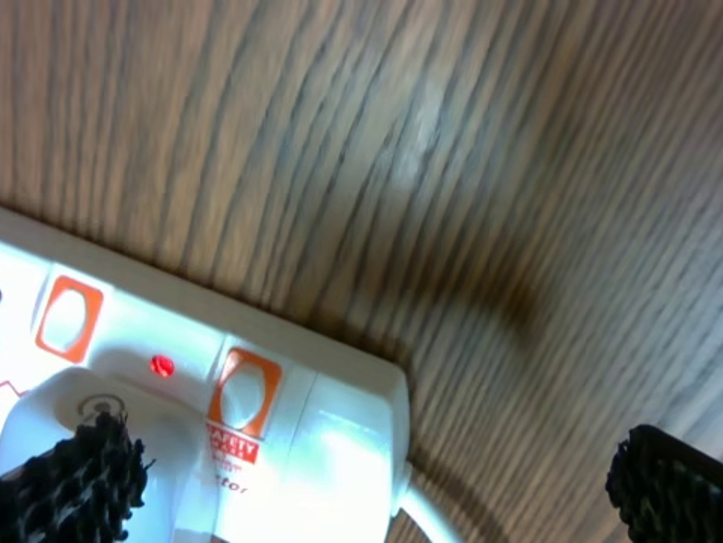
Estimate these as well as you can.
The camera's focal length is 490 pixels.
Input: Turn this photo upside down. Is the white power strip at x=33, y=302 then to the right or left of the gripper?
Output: Right
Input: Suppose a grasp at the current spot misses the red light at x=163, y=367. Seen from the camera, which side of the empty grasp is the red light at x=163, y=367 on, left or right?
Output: Left
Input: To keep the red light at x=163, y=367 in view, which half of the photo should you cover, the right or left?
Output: Right
